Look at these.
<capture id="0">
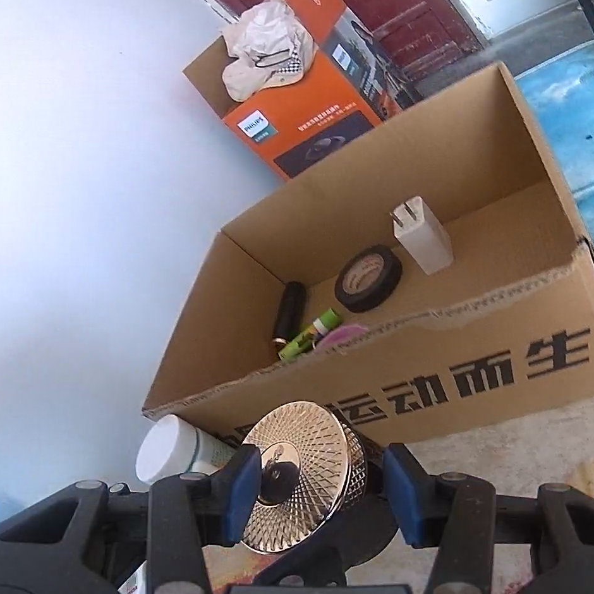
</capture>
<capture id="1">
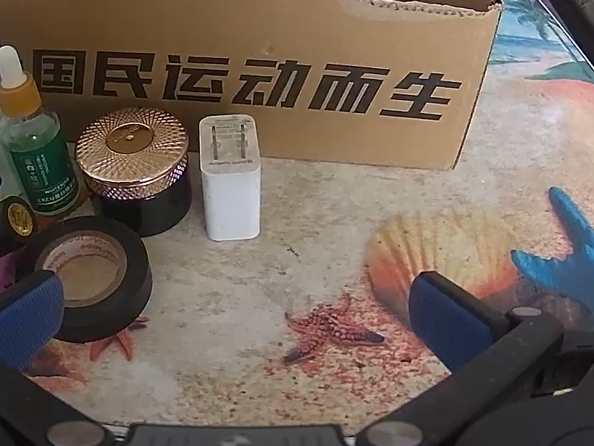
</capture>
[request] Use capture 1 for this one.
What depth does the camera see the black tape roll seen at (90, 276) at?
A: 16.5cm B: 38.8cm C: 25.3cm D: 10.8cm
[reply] C
